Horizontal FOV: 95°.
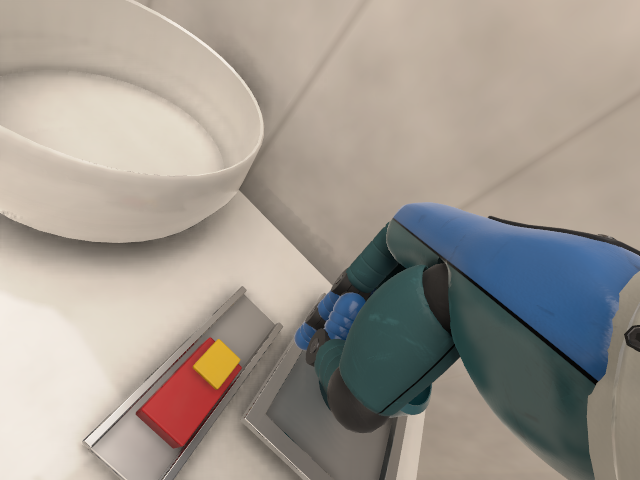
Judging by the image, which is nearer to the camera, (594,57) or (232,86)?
(594,57)

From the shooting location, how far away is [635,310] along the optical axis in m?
0.045

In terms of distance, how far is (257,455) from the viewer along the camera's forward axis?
13.35 inches

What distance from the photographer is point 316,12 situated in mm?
402

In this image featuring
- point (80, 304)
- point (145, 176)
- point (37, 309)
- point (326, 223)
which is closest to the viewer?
point (145, 176)

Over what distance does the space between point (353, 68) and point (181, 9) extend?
1.020ft

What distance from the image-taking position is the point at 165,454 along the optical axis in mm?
282

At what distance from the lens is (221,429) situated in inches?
13.03

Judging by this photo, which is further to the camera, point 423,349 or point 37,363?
point 37,363

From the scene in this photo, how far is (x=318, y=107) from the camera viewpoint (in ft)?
1.521

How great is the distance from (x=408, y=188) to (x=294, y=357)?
12.10 inches

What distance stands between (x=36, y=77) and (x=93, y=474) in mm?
457

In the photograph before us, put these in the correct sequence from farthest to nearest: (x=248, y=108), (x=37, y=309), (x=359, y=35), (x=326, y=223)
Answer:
(x=326, y=223) > (x=248, y=108) > (x=359, y=35) > (x=37, y=309)

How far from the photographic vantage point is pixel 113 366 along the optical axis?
0.302m

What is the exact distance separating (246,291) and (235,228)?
0.114m

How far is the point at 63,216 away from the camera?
0.265 metres

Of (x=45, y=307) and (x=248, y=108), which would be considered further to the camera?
(x=248, y=108)

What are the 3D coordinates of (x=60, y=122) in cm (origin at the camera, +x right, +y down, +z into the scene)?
(-31.9, -14.4, 36.0)

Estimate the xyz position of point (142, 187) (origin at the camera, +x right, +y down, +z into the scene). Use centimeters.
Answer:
(-16.2, -4.8, 26.7)

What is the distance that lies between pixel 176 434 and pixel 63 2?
0.501 meters

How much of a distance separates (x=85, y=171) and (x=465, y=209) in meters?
0.462

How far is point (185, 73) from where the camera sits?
47.3 cm

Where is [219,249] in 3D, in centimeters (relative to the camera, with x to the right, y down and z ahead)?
(-15.5, 1.5, 45.3)
